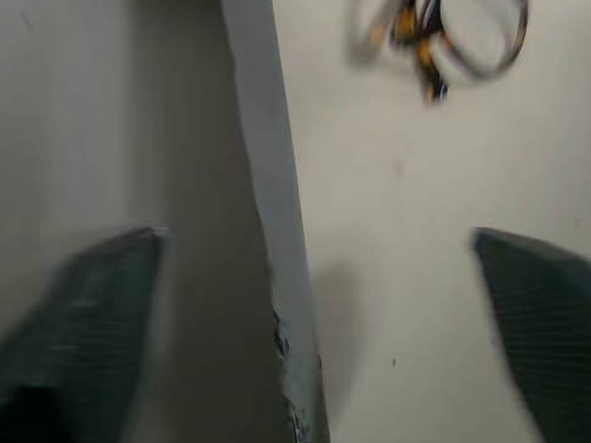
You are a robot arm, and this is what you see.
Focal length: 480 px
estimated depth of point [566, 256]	7.9 cm
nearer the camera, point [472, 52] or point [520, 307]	Point [520, 307]
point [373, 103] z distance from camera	14.0 cm
